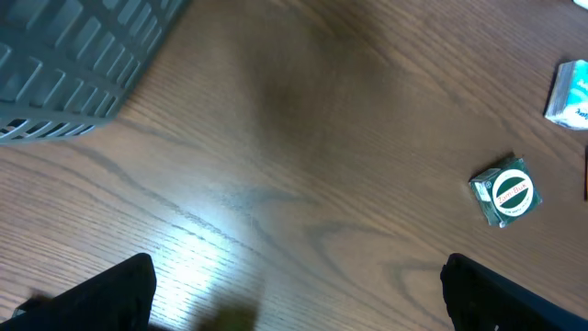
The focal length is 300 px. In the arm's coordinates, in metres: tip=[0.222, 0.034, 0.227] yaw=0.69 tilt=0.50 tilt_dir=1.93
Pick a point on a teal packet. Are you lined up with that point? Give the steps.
Teal packet: at (566, 113)
Where the gripper would land: (257, 198)
Offset right in the image ~ 0.367 m
Offset up in the image ~ 0.105 m
Image right, in the arm's axes = (cos(yaw), sin(yaw)) = (cos(0.69), sin(0.69)) = (0.771, 0.637)
Image up, in the arm's axes = (-sin(yaw), cos(yaw)) = (-0.637, 0.771)
Move = offset right * image right + offset up * image up = 0.367 * (0.771, 0.637) + 0.105 * (-0.637, 0.771) = (0.216, 0.315) m
Goal = tip + move = (0.222, 0.034) + (0.216, 0.315) = (0.438, 0.349) m
Length of the move = sqrt(0.216**2 + 0.315**2) = 0.382 m
Lined up (within 0.02 m)? 0.382 >= 0.02, so no
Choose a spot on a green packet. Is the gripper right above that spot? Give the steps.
Green packet: at (503, 187)
Where the gripper would land: (257, 198)
Offset right in the image ~ 0.287 m
Offset up in the image ~ 0.016 m
Image right, in the arm's axes = (cos(yaw), sin(yaw)) = (cos(0.69), sin(0.69)) = (0.771, 0.637)
Image up, in the arm's axes = (-sin(yaw), cos(yaw)) = (-0.637, 0.771)
Move = offset right * image right + offset up * image up = 0.287 * (0.771, 0.637) + 0.016 * (-0.637, 0.771) = (0.211, 0.195) m
Goal = tip + move = (0.222, 0.034) + (0.211, 0.195) = (0.433, 0.229) m
Length of the move = sqrt(0.211**2 + 0.195**2) = 0.287 m
Lined up (within 0.02 m)? 0.287 >= 0.02, so no
